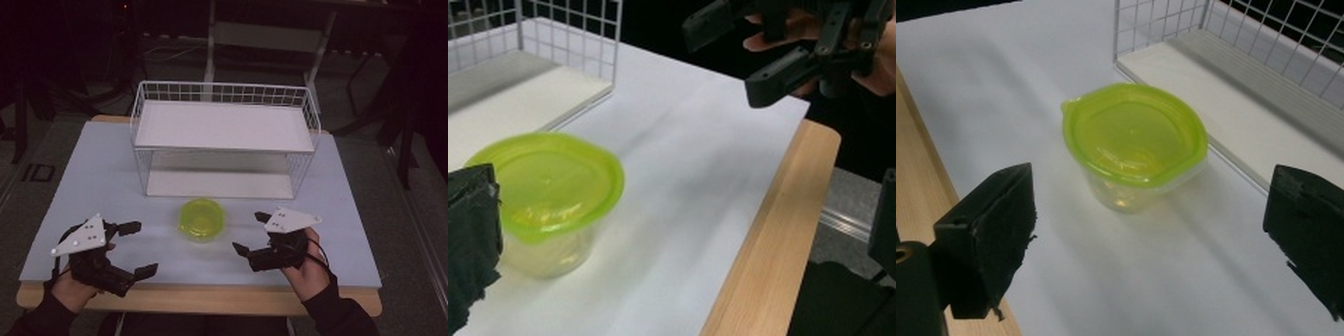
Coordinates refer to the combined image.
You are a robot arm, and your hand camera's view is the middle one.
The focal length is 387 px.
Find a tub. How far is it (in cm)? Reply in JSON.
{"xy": [548, 191], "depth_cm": 25.1}
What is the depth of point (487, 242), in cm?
8.3
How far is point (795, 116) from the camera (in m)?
0.520
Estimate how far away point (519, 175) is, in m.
0.260
